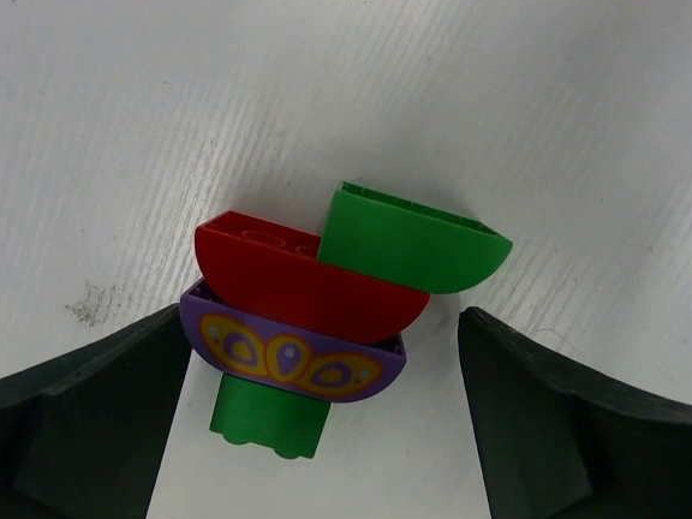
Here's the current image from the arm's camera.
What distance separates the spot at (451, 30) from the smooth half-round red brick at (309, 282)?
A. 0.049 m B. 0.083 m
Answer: B. 0.083 m
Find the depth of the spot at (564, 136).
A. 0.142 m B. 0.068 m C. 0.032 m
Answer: A. 0.142 m
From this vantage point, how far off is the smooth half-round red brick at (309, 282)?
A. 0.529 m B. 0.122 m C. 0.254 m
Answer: B. 0.122 m
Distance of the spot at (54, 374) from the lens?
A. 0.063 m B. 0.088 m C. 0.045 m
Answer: B. 0.088 m
